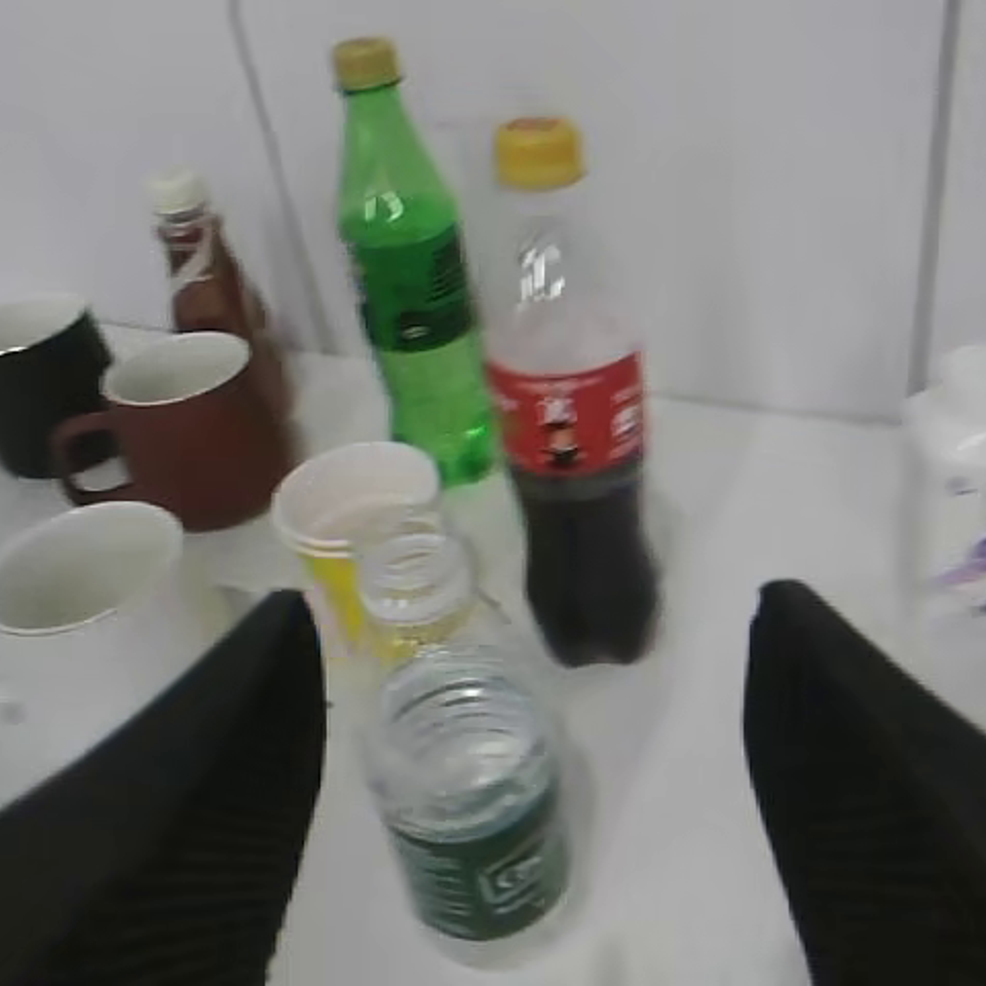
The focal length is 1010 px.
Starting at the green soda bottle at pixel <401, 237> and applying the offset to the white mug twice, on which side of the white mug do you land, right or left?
left
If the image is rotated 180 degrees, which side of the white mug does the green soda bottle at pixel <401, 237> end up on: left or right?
left
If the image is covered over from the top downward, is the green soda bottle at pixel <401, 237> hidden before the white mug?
yes
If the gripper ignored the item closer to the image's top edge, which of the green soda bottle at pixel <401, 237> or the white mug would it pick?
the white mug
